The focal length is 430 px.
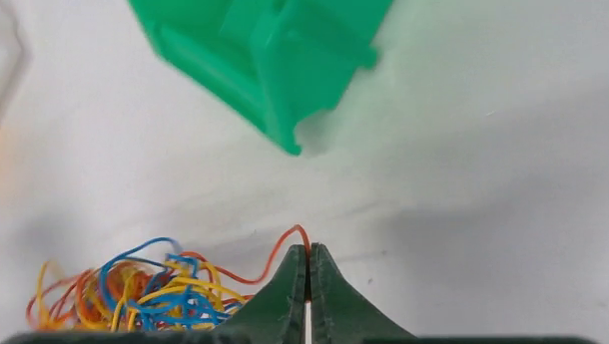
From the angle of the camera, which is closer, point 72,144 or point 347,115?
point 347,115

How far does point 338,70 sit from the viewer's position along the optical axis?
0.680 feet

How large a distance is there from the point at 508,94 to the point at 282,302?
0.147 m

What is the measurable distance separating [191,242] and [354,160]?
131 mm

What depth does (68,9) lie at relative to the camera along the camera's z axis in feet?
1.269

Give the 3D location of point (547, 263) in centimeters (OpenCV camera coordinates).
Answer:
(10.0, 3.8, 17.3)

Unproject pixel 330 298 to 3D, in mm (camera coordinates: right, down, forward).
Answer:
(6, 28, 92)

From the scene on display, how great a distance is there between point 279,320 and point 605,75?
16.4 cm

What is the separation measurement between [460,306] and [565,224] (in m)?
0.056

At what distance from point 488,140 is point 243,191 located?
5.64 inches

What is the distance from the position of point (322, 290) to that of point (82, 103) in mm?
341

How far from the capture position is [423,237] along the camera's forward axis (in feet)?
0.662

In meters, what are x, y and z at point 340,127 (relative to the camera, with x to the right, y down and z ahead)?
(0.019, -0.023, 0.230)

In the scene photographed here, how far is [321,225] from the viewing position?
233mm

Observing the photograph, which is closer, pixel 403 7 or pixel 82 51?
pixel 403 7

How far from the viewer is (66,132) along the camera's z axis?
0.378 m

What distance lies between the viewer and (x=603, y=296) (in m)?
0.161

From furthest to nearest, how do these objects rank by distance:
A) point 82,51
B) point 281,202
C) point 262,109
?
point 82,51 > point 281,202 > point 262,109

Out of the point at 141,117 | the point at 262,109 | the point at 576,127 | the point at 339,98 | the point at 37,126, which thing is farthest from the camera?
the point at 37,126

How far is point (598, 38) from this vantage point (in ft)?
0.556

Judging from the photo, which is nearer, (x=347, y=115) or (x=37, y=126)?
(x=347, y=115)

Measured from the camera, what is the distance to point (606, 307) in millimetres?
160

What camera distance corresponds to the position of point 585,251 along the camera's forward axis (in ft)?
0.544
